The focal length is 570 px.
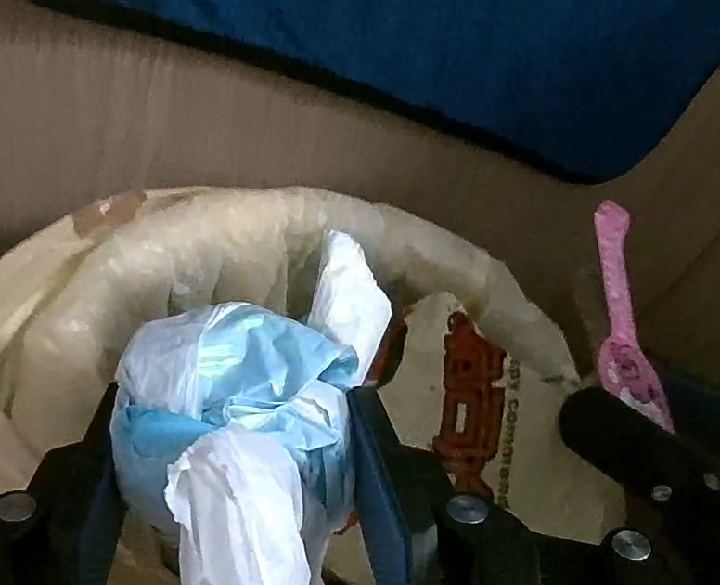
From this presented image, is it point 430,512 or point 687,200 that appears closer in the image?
point 430,512

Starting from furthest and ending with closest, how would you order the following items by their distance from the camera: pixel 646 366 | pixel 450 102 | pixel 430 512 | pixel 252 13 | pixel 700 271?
pixel 700 271
pixel 450 102
pixel 252 13
pixel 646 366
pixel 430 512

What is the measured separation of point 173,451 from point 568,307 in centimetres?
38.6

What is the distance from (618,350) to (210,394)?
134 millimetres

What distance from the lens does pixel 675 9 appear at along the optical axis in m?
0.258

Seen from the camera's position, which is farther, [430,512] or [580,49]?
[580,49]

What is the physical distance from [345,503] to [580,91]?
0.262 m

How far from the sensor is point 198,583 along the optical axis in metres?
0.086

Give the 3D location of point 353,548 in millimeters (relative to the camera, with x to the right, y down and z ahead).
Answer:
(1, 93, 195)

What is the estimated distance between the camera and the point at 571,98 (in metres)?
0.288

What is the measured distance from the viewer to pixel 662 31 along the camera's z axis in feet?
0.883

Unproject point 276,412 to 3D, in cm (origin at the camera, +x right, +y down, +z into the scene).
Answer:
(-1.5, 2.3, 10.7)

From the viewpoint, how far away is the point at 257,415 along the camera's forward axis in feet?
0.344

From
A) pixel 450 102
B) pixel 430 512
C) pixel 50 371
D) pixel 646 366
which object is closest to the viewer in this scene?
pixel 430 512

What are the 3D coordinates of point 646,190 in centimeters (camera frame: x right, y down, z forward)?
(20.1, -6.4, 35.8)

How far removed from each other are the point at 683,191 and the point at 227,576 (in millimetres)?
361

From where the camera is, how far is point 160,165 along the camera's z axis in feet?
0.797

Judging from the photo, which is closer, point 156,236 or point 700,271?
point 156,236

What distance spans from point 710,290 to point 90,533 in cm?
37.1

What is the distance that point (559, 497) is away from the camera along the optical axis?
0.194 metres

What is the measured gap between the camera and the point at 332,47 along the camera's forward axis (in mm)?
217

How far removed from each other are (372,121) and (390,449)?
7.82 inches

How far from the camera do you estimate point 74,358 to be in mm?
151
